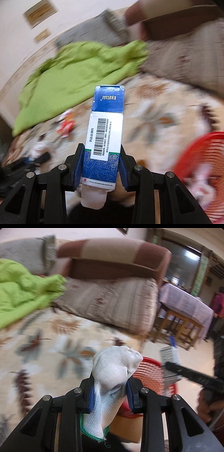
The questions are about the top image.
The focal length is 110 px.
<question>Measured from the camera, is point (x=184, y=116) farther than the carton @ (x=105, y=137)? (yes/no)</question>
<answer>Yes.</answer>
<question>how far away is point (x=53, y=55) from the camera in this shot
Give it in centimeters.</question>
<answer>85.0 cm from the camera.</answer>
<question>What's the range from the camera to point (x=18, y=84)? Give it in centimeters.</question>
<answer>Depth: 86.2 cm.</answer>
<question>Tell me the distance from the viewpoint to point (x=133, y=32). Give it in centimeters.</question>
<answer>Roughly 74.9 cm from the viewpoint.</answer>
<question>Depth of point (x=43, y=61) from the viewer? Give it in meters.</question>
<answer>About 0.848 m from the camera.</answer>
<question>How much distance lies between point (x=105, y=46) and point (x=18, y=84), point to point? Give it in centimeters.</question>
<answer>approx 101.7 cm</answer>
